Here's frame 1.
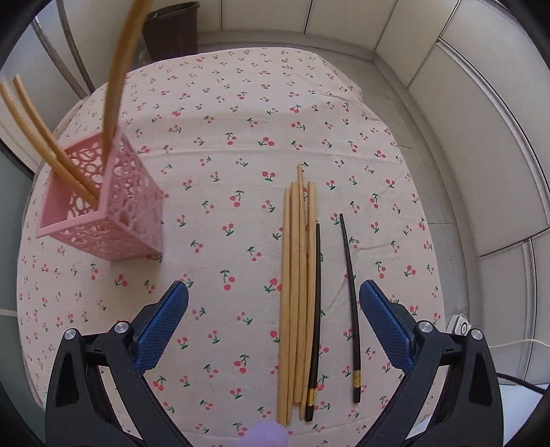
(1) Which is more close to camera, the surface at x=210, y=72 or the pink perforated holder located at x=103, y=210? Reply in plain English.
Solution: Between the surface at x=210, y=72 and the pink perforated holder located at x=103, y=210, the lens is nearest to the pink perforated holder located at x=103, y=210.
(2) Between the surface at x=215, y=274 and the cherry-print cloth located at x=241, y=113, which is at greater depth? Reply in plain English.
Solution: From the camera's viewpoint, the farther of the surface at x=215, y=274 and the cherry-print cloth located at x=241, y=113 is the cherry-print cloth located at x=241, y=113.
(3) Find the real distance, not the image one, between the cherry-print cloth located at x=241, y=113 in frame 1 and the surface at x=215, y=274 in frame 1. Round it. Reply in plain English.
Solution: A string stretched from the cherry-print cloth located at x=241, y=113 in frame 1 to the surface at x=215, y=274 in frame 1 would measure 19cm.
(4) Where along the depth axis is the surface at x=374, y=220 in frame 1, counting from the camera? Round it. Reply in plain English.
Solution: The picture puts the surface at x=374, y=220 in frame 1 at a depth of 21cm.
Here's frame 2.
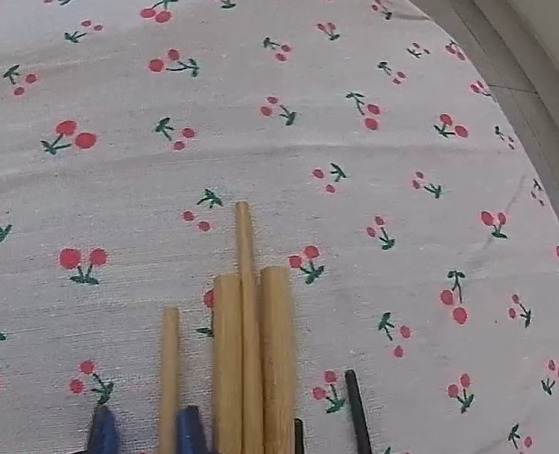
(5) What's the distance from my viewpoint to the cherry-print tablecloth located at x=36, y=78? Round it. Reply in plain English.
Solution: From the lens, the cherry-print tablecloth located at x=36, y=78 is about 15cm away.
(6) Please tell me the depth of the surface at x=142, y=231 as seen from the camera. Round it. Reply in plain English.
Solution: The surface at x=142, y=231 appears at a camera distance of 14cm.
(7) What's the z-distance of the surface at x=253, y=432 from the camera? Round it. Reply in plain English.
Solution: From the viewpoint of this photo, the surface at x=253, y=432 is 12cm away.
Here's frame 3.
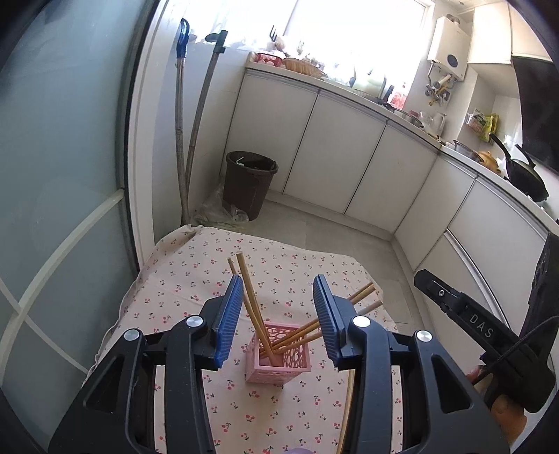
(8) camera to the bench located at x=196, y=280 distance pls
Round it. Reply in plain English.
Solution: The range from the camera to the bench located at x=196, y=280 is 43cm.
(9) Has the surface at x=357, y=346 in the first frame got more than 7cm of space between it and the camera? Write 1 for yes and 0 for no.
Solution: 1
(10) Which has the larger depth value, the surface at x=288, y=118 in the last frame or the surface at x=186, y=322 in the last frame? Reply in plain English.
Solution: Of the two, the surface at x=288, y=118 in the last frame and the surface at x=186, y=322 in the last frame, the farther is the surface at x=288, y=118 in the last frame.
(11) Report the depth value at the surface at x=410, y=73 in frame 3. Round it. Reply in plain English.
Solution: The camera is separated from the surface at x=410, y=73 in frame 3 by 115cm.
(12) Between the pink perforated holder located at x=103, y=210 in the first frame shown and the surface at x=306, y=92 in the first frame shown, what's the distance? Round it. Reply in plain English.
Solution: A straight line from the pink perforated holder located at x=103, y=210 in the first frame shown to the surface at x=306, y=92 in the first frame shown would be 29cm long.
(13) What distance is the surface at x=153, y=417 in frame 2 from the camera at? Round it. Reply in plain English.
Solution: The estimated depth of the surface at x=153, y=417 in frame 2 from the camera is 11cm.
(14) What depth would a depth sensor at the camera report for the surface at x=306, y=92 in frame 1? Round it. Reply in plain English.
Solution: Seen from the camera, the surface at x=306, y=92 in frame 1 lies at a depth of 26cm.
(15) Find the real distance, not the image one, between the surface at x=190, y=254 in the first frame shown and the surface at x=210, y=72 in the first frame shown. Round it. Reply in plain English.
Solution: In the real scene, the surface at x=190, y=254 in the first frame shown and the surface at x=210, y=72 in the first frame shown are separated by 29cm, point to point.
